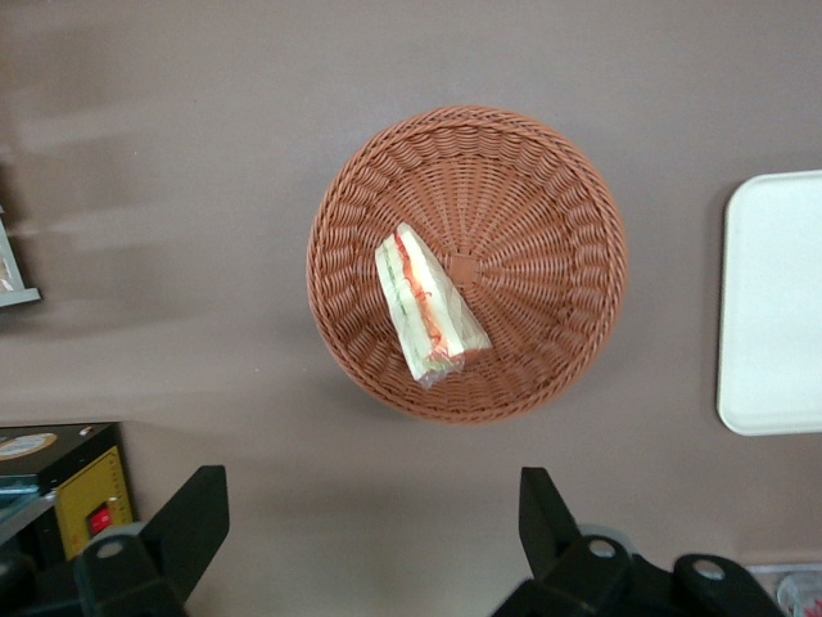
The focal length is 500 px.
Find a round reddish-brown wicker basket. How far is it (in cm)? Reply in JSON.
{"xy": [540, 206], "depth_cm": 48.0}
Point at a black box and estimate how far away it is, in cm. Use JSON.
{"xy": [52, 489], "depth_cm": 46.1}
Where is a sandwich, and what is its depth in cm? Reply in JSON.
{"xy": [424, 311], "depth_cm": 42.0}
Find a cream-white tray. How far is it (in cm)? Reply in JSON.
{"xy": [773, 304], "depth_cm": 50.2}
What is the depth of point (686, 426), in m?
0.534
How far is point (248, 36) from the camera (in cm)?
47.7
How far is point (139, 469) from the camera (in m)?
0.576
